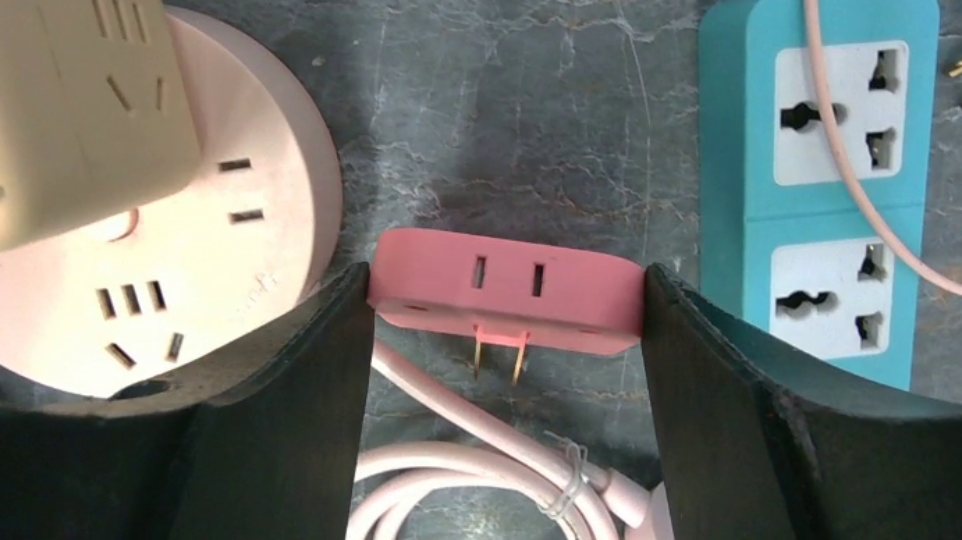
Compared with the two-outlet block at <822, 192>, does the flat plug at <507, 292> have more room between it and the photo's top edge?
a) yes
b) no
a
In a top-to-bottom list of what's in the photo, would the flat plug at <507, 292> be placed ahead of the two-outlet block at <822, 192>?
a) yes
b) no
b
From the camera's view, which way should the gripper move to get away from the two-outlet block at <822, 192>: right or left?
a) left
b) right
a
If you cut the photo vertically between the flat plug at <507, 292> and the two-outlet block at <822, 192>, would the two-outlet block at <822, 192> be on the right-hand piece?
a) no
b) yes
b
